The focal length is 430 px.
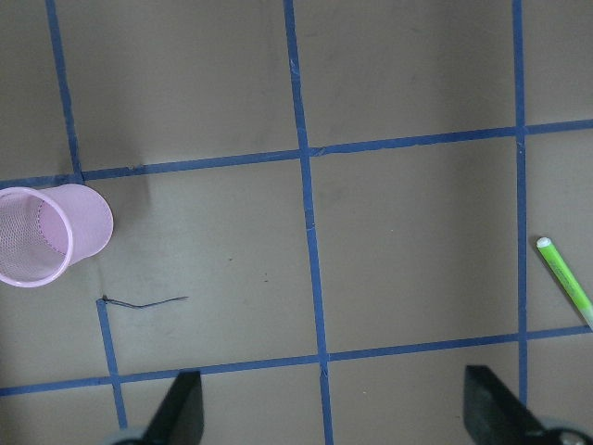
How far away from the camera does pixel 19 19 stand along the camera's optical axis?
0.44m

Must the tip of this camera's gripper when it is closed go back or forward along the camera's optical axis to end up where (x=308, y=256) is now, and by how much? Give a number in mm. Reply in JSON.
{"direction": "forward", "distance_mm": 329}

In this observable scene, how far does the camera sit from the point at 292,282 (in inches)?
19.41

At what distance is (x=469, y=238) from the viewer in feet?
1.61

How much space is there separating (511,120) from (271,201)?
277 millimetres

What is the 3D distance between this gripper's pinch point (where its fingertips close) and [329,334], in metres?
0.35

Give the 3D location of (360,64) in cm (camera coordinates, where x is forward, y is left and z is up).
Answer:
(45.7, -6.6, 16.7)

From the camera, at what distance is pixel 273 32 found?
0.45 metres

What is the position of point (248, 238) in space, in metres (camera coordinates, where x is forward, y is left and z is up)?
(0.484, 0.056, -0.018)

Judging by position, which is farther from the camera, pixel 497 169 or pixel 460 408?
pixel 460 408

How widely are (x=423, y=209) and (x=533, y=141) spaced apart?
0.14 m

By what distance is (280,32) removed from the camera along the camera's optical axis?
450 millimetres

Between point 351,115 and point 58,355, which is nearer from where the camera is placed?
point 351,115

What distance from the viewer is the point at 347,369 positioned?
0.51 metres

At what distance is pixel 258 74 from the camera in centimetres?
45.6

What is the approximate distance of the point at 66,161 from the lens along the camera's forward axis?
1.528 feet

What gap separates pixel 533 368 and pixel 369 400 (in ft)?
0.66

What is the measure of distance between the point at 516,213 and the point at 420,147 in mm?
134

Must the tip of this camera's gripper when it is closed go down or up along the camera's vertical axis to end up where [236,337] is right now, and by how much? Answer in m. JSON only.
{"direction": "down", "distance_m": 0.077}

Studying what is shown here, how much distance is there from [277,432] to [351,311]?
0.581 ft

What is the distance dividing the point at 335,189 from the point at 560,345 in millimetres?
329

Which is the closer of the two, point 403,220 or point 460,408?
point 403,220

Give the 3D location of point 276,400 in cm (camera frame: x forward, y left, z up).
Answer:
(51.6, 2.6, -21.4)

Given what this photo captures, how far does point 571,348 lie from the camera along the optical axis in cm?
51.4

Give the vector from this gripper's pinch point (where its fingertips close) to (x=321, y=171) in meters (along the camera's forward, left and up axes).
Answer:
(0.314, -0.014, 0.113)
